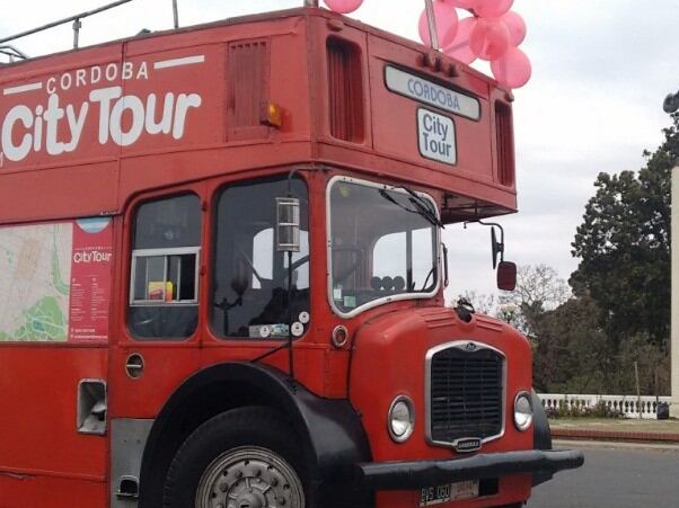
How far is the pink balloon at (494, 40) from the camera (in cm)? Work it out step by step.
Endpoints: (493, 19), (493, 61)
Physical span: about 32.6 cm
Apparent span = 61 - 19 = 42 px
Focal length: about 1250 px
Depth = focal length * physical span / apparent span = 1250 * 32.6 / 42 = 970.2 cm
